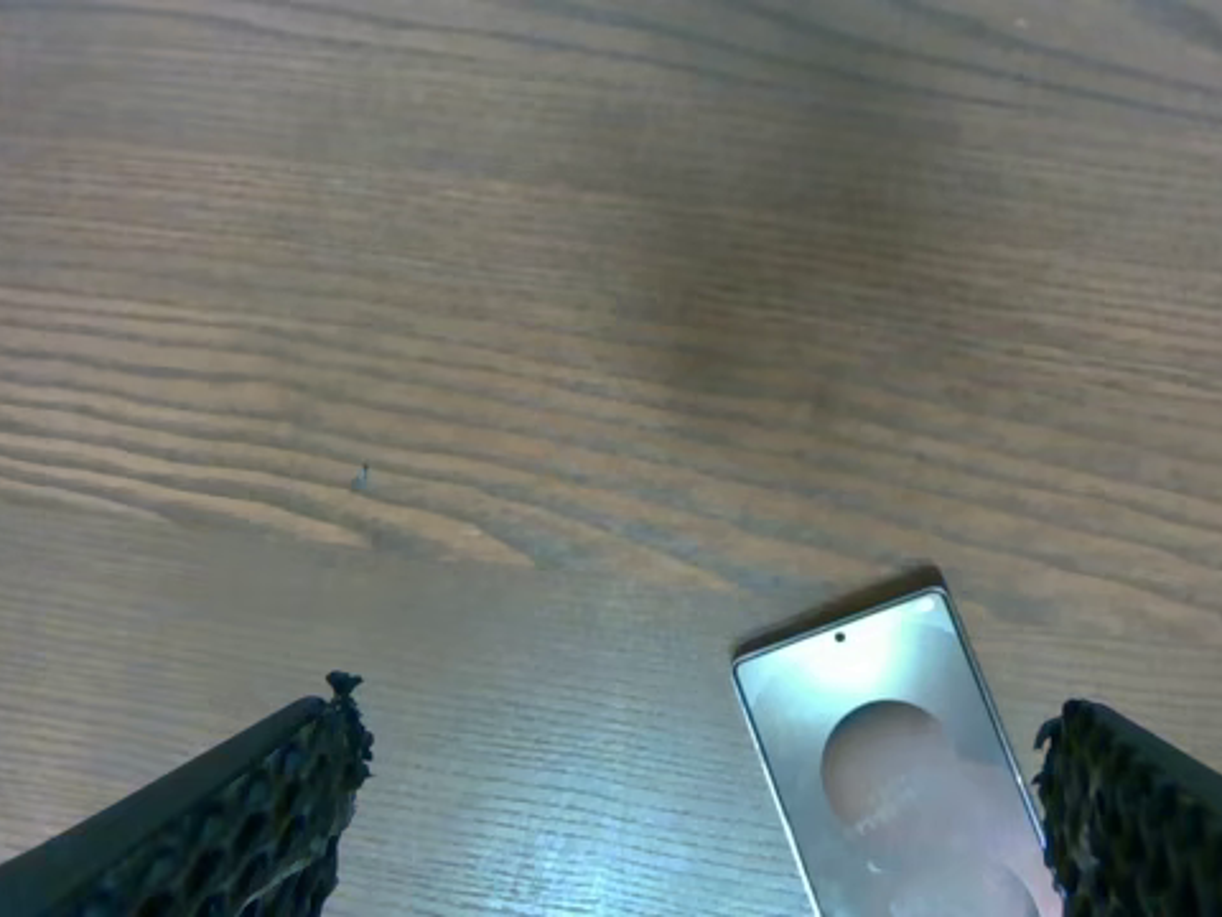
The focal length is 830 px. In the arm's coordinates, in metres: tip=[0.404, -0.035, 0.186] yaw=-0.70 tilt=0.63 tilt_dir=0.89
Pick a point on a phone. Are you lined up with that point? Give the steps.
Phone: pixel (892, 773)
Spot straight below the gripper: (707, 652)
Gap right in the image ≈ 0.061 m
Gap up in the image ≈ -0.038 m
Image right, in the arm's axes = (cos(yaw), sin(yaw)) = (cos(-0.70), sin(-0.70)) = (0.765, -0.644)
Image up, in the arm's axes = (-sin(yaw), cos(yaw)) = (0.644, 0.765)
Move = gap right * image right + gap up * image up = 0.061 * (0.765, -0.644) + (-0.038) * (0.644, 0.765) = (0.022, -0.068) m
Target = tip + move = (0.404, -0.035) + (0.022, -0.068) = (0.426, -0.103) m
Length of the move = sqrt(0.022^2 + (-0.068)^2) = 0.071 m
Lined up (within 0.02 m)? 0.071 >= 0.02, so no
